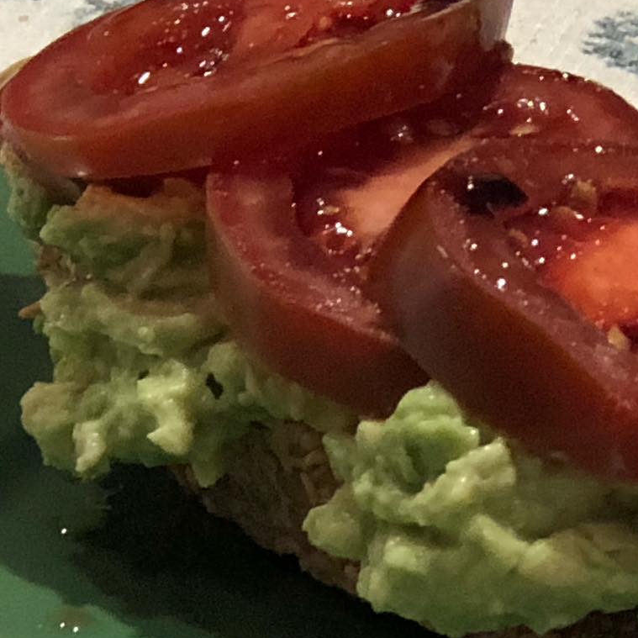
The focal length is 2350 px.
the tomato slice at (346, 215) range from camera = 0.311 m
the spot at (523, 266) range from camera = 0.287 m
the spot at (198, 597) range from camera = 0.334 m
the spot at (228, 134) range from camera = 0.312 m
